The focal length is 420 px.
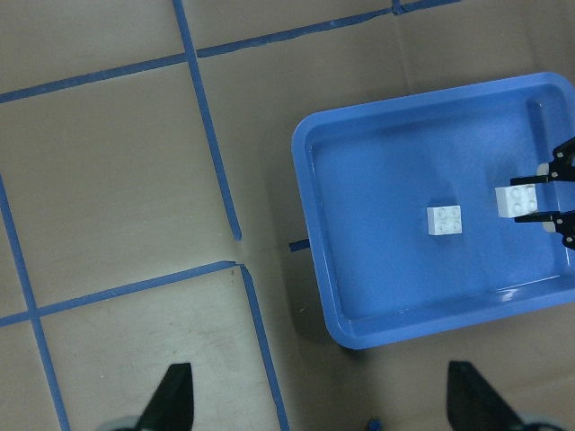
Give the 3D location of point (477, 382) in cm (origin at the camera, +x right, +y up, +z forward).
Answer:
(5.7, -5.1, 12.7)

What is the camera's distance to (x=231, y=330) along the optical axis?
1.585ft

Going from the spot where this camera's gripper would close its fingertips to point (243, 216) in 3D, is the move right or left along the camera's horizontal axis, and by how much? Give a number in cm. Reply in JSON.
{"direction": "left", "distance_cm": 6.8}

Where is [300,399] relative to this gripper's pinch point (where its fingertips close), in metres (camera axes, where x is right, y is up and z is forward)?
(-0.001, -0.159, 0.330)

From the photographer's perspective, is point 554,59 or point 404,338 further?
point 554,59

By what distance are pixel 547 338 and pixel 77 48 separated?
65.3 cm

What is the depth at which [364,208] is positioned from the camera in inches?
19.30

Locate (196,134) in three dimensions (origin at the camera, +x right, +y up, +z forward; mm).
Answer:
(-109, 93, 477)

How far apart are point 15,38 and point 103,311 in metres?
0.321

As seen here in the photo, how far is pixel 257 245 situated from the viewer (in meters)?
0.483

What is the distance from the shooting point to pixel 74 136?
46.7 cm

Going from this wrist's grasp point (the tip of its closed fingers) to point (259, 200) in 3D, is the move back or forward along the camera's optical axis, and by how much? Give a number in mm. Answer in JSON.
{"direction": "forward", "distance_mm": 322}

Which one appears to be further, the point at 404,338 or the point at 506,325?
the point at 506,325

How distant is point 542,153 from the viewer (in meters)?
0.503

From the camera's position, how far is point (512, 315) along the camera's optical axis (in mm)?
477

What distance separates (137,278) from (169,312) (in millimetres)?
53

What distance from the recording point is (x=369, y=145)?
48.9 centimetres

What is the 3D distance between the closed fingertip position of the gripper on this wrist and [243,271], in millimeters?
329

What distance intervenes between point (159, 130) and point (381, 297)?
32.3 centimetres

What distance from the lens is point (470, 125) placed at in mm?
496

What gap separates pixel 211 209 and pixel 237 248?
0.177ft

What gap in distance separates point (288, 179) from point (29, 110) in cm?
30.1

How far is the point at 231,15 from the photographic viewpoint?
0.477 meters

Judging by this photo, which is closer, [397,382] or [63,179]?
[63,179]

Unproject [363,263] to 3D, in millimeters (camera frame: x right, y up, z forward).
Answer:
(85, -58, 492)
